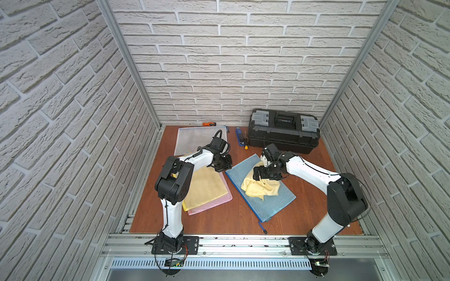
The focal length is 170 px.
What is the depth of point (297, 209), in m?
0.867
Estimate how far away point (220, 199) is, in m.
0.908
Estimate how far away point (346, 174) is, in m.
0.496
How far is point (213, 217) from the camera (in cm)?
83.8
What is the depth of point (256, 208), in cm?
86.4
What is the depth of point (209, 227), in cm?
81.2
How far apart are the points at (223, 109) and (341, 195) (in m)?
0.874
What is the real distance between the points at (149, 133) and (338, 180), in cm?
110.6
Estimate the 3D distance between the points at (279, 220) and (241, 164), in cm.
35.8
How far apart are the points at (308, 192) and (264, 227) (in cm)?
31.5
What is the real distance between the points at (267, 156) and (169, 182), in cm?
42.0
